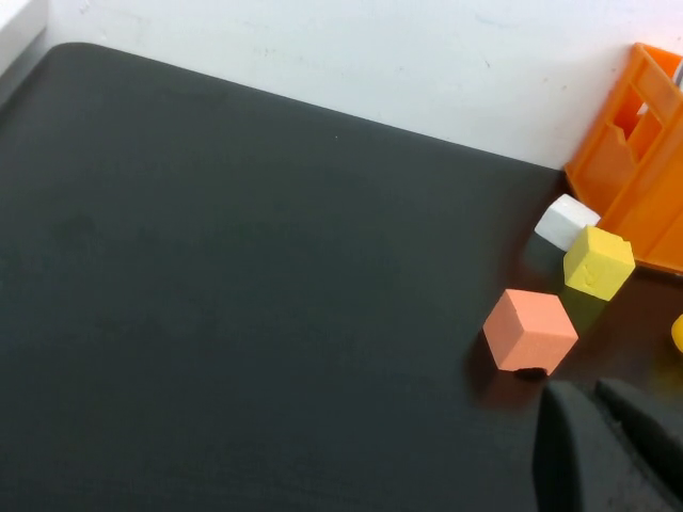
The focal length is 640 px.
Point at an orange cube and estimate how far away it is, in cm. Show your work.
Pixel: (529, 333)
Endpoints: (483, 327), (578, 337)
Apparent size = sqrt((578 - 483)^2 + (337 - 327)^2) = 96 px
Physical size: about 5.8 cm
Distance from the camera = focal length * physical size / apparent size = 640 * 5.8 / 96 = 38.7 cm
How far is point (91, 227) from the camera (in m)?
0.39
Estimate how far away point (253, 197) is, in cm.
46.2
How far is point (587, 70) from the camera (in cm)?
57.3
